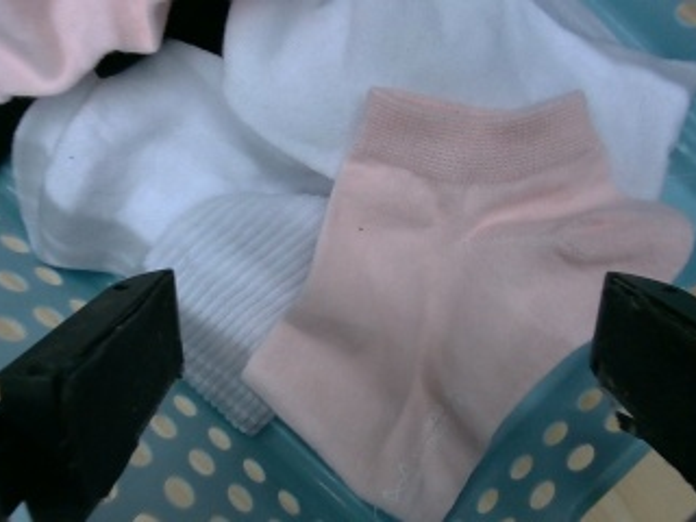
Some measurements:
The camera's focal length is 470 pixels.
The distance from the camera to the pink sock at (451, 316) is 14 cm.
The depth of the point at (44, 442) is 6 cm.
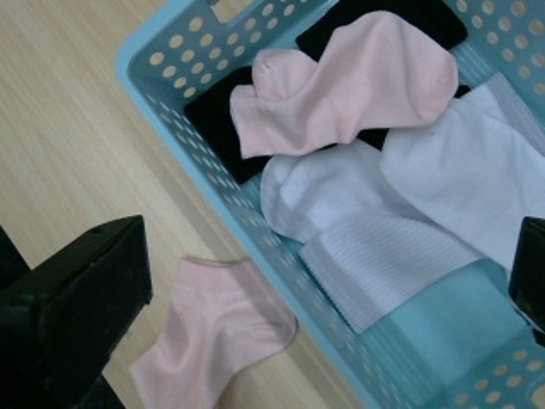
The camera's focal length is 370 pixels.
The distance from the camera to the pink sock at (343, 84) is 23 cm.
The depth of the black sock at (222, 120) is 27 cm.
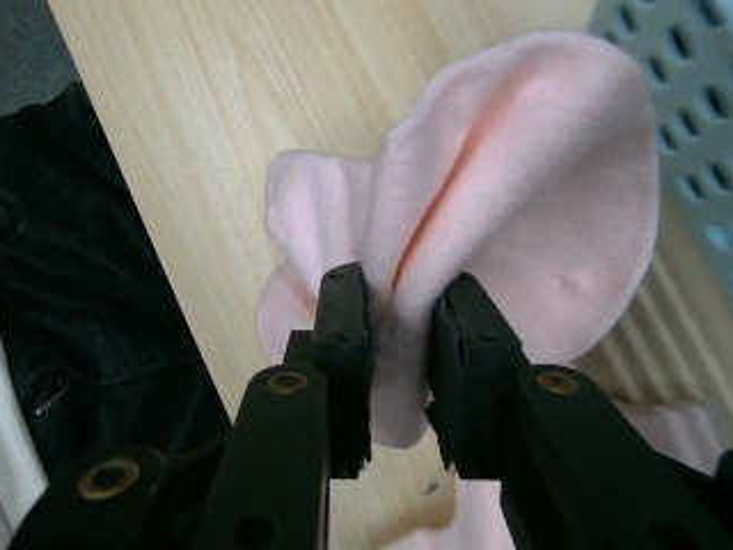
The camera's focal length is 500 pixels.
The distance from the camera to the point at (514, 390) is 7 cm.
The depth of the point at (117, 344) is 27 cm.
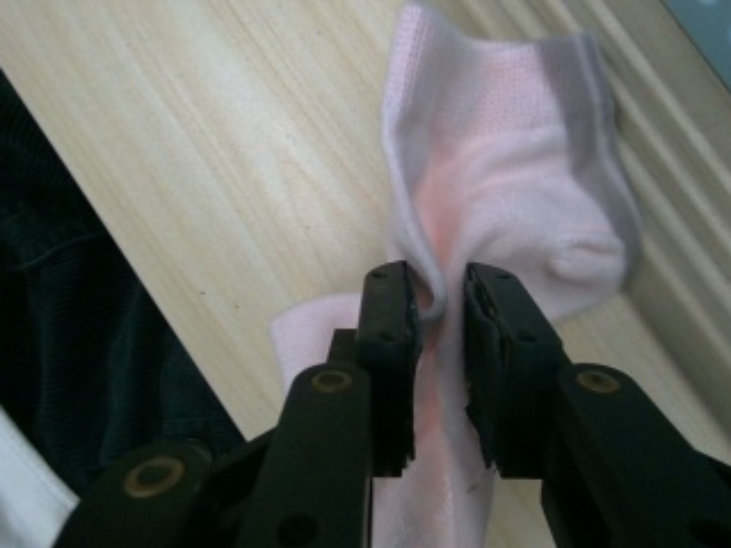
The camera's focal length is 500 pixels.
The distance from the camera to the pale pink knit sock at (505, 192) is 11 cm.
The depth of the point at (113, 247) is 25 cm.
